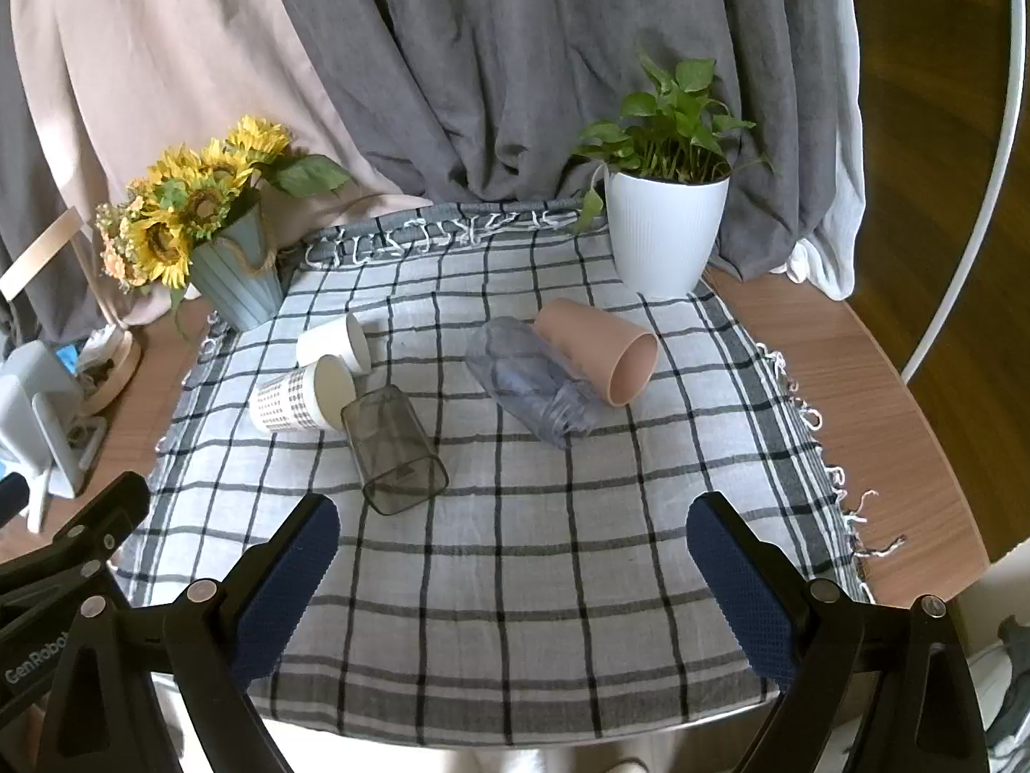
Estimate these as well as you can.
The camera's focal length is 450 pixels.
Q: After a horizontal flip of the image, would the smoky grey square cup at pixel (396, 449) sit on the left side of the pink cup at pixel (598, 346)? Answer in JSON.
A: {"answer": "no"}
Q: To push the white potted plant away from the smoky grey square cup at pixel (396, 449), which side of the white potted plant does my hand go on, left or right, from the camera's view? Answer in JSON.
A: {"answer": "left"}
Q: To wedge a folded napkin into the gap between the pink cup at pixel (598, 346) and the check-patterned paper cup at pixel (300, 396), which side of the pink cup at pixel (598, 346) should it go against, from the camera's view: left or right? Answer in JSON.
A: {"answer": "left"}
Q: If this photo were flipped upside down, would the white potted plant appear below the smoky grey square cup at pixel (396, 449)? Answer in JSON.
A: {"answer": "yes"}
